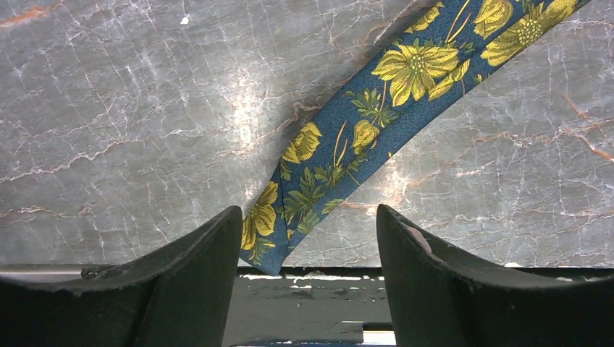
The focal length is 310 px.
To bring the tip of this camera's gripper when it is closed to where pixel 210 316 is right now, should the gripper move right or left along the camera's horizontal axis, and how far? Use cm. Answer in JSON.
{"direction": "left", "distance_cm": 3.1}

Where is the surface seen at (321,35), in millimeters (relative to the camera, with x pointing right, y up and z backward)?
(5, 80, -179)

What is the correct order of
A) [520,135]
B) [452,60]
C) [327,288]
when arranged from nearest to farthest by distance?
1. [452,60]
2. [520,135]
3. [327,288]

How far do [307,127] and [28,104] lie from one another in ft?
0.577

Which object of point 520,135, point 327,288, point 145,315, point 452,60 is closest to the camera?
point 145,315

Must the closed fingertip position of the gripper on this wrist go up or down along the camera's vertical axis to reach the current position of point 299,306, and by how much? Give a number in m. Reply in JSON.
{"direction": "down", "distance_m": 0.080}

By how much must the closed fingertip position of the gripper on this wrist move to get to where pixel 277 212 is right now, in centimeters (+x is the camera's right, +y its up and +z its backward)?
(-1.7, -0.3, -2.8)

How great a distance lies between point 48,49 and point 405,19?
8.25 inches

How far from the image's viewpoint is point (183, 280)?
0.082 metres

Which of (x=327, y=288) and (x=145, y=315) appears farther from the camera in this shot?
(x=327, y=288)

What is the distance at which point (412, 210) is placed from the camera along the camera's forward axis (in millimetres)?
208

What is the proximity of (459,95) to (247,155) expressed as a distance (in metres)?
0.133

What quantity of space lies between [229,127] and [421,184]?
0.128m

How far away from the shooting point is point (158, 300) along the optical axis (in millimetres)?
68

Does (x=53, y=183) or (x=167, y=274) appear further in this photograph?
(x=53, y=183)

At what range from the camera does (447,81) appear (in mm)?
175

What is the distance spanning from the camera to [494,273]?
72 mm

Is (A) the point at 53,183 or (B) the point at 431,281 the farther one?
(A) the point at 53,183

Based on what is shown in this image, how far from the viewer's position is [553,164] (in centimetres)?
19.8

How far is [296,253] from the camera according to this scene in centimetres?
21.9

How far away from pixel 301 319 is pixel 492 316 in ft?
0.662

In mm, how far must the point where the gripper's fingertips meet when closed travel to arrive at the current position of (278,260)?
55

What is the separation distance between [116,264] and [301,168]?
16.0 centimetres

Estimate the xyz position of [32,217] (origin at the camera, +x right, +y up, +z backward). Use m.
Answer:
(-0.194, -0.030, -0.215)

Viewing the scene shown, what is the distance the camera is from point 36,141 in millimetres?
200

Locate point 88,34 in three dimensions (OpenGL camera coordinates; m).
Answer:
(-0.130, 0.082, -0.181)

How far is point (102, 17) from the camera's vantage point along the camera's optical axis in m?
0.178
